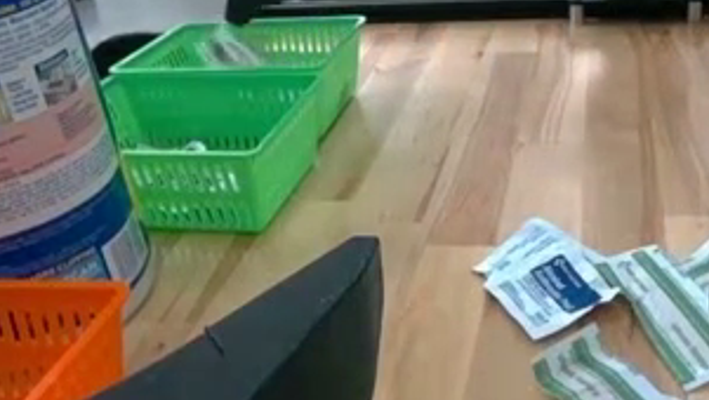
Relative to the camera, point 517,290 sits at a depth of 14 inches.
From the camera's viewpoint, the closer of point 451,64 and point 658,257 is point 658,257.
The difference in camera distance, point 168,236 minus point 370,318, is 14 inches.
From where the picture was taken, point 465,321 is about 14 inches away.
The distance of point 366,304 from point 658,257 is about 12 inches.
